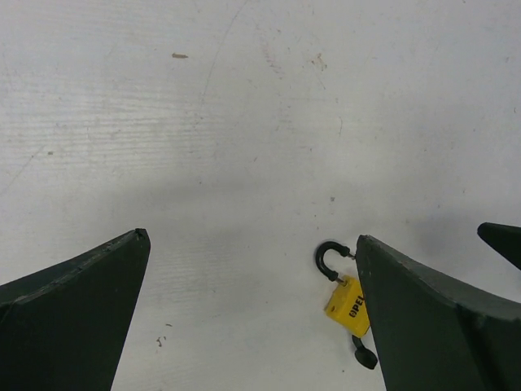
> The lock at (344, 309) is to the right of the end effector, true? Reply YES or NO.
YES
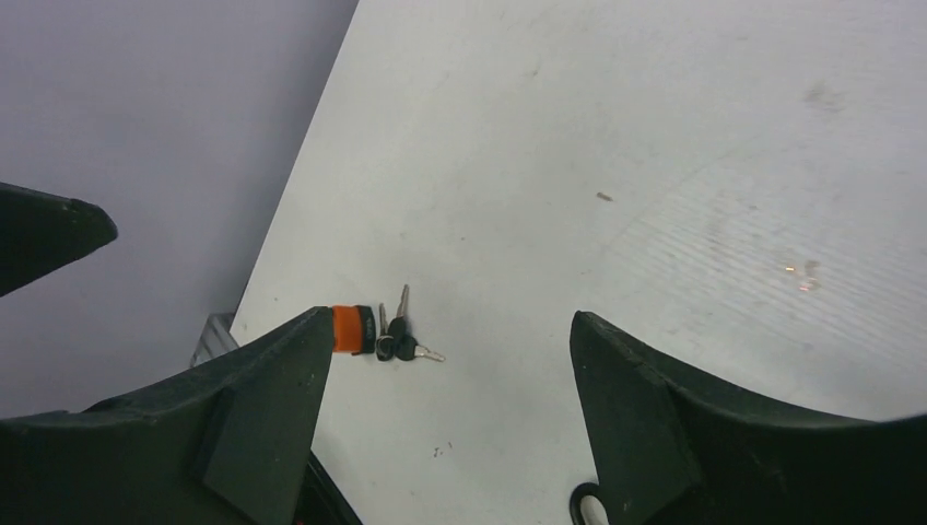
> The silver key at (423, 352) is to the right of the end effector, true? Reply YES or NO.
NO
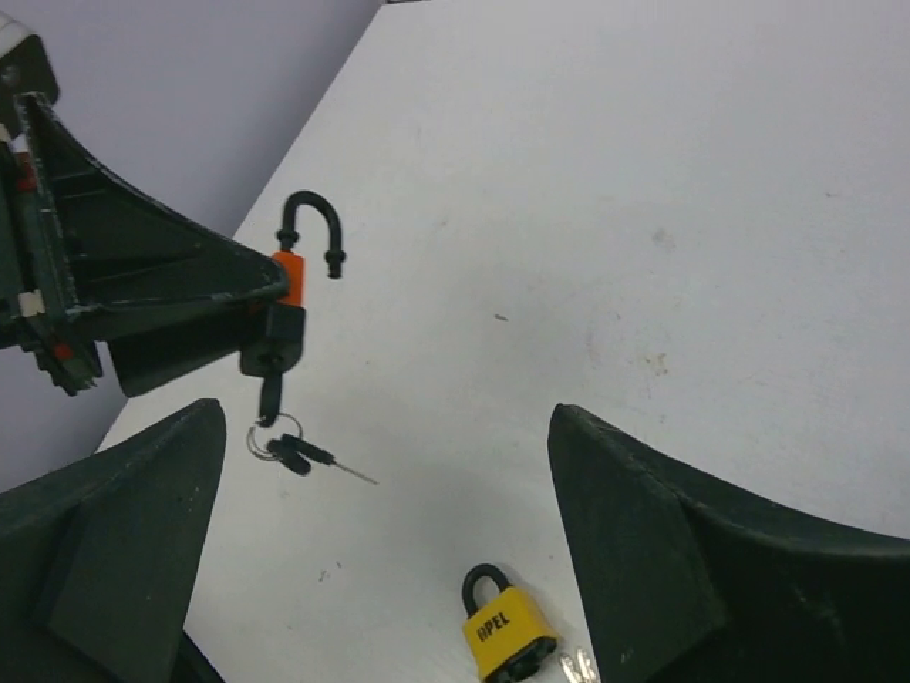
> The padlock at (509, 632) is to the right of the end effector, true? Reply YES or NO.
YES
